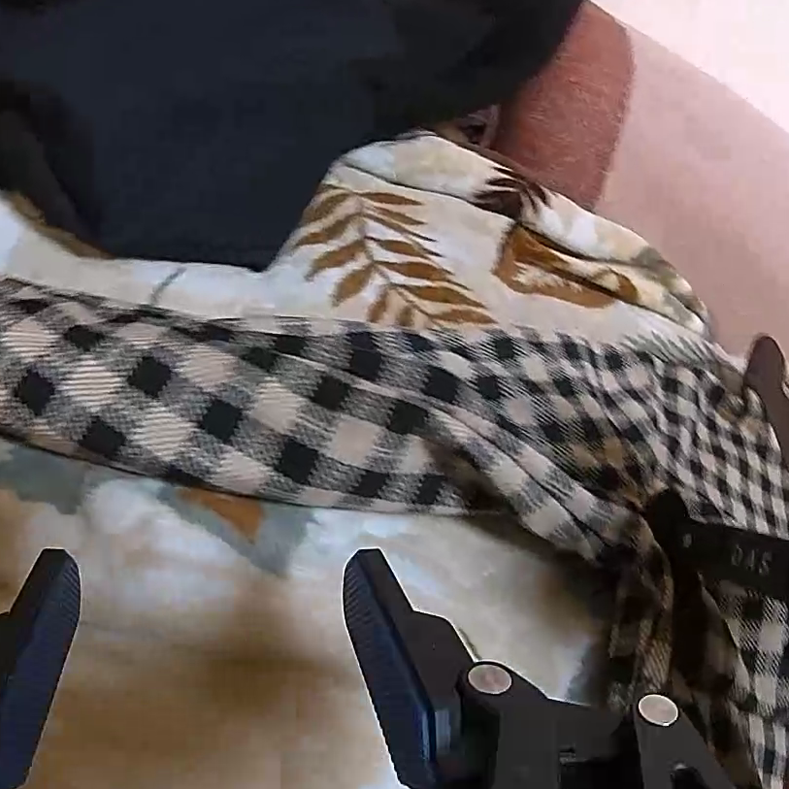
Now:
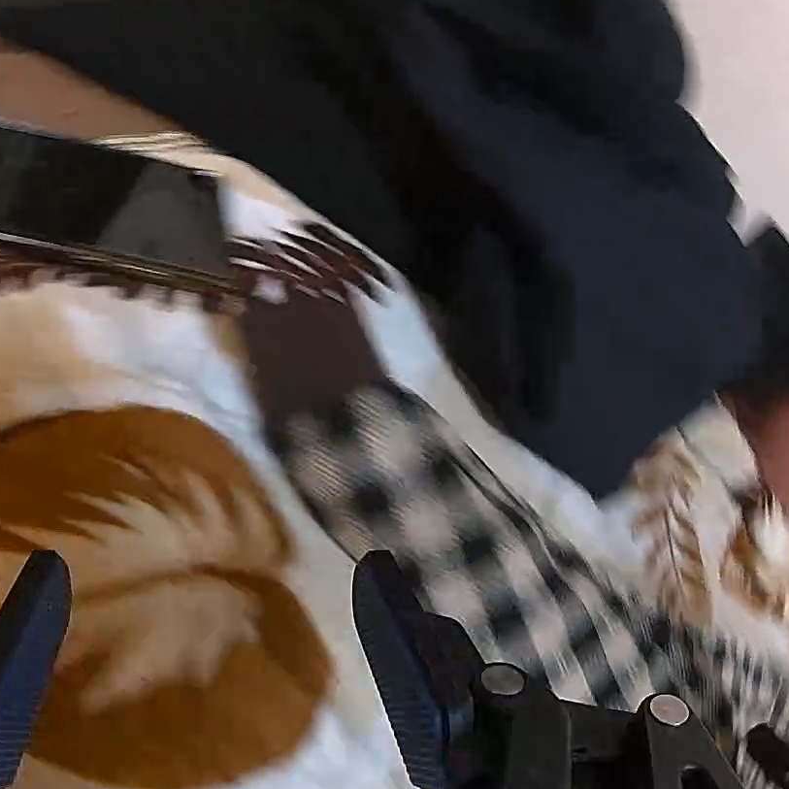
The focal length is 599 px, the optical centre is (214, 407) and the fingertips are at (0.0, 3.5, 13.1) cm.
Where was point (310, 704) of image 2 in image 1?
out of view
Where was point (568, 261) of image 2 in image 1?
[59, 94]
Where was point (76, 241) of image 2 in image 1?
out of view
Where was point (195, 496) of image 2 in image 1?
out of view
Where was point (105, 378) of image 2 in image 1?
out of view
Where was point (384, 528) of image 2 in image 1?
out of view
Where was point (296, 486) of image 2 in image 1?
out of view
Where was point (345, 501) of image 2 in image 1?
out of view
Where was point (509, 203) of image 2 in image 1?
[2, 79]
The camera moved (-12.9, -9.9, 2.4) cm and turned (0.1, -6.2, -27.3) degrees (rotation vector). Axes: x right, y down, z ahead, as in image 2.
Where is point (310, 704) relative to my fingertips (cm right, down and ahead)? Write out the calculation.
Same point in image 1: out of view, so can't triangulate
Depth by eye ≈ 16.5 cm
Right of the camera ≈ 2.9 cm
Down from the camera ≈ 9.1 cm
From the fingertips = (right, down, depth) - fingertips = (2.9, 9.1, 16.5) - (0.0, 3.5, 13.1) = (2.9, 5.6, 3.4) cm
Would the fingertips close on that exact spot? no
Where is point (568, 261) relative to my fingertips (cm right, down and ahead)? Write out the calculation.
Same point in image 1: (59, 94)
Lens distortion: too large to triangulate
Depth by eye ≈ 23.0 cm
Right of the camera ≈ 15.9 cm
Down from the camera ≈ -6.6 cm
From the fingertips = (right, down, depth) - fingertips = (15.9, -6.6, 23.0) - (0.0, 3.5, 13.1) = (15.9, -10.1, 9.9) cm
Would the fingertips close on that exact spot? no
